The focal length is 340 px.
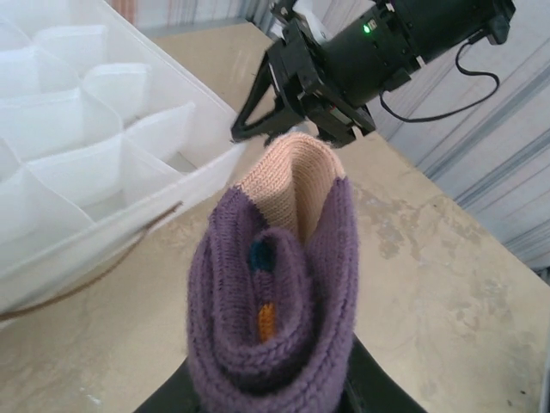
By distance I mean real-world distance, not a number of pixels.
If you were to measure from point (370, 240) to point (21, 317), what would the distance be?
369 millimetres

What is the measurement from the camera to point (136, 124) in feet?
0.955

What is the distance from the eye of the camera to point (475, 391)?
0.362m

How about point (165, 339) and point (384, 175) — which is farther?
point (384, 175)

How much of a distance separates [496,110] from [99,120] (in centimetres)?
55.6

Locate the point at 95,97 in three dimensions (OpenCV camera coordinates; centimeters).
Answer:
(-15.8, -9.6, 29.9)

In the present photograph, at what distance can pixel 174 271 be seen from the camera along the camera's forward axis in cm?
31.5

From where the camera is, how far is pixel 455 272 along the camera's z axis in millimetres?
460

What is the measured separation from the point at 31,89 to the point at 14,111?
0.048 meters

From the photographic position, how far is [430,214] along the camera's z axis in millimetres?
514

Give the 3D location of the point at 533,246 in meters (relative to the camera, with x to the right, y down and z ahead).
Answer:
(0.450, 0.072, 0.570)

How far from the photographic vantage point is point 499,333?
42.5 cm

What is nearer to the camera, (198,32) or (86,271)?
(86,271)

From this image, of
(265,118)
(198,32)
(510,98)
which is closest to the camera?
(265,118)

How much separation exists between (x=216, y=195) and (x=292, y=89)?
17.3 centimetres

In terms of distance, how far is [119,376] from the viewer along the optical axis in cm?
25.2

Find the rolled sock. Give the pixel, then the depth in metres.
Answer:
(270, 318), 0.074 metres

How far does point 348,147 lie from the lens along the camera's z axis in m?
0.535
